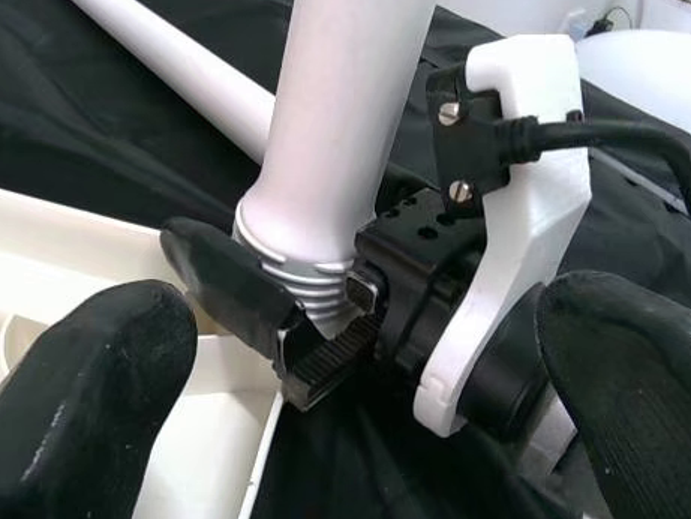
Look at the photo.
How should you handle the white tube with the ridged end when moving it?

Grip it firmly and move it slowly.

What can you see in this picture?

A white tube with a grey ridged end stands near a black and white robotic gripper, with a cream tray and another white tube on black fabric around it.

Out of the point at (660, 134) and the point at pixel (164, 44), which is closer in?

The point at (660, 134)

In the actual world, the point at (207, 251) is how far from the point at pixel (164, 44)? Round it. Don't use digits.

Sixteen centimetres

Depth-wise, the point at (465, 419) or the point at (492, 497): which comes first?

The point at (465, 419)

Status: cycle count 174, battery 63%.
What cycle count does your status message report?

My status message reports a cycle count of 174.

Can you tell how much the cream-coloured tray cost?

No, the photo doesn't show its price.

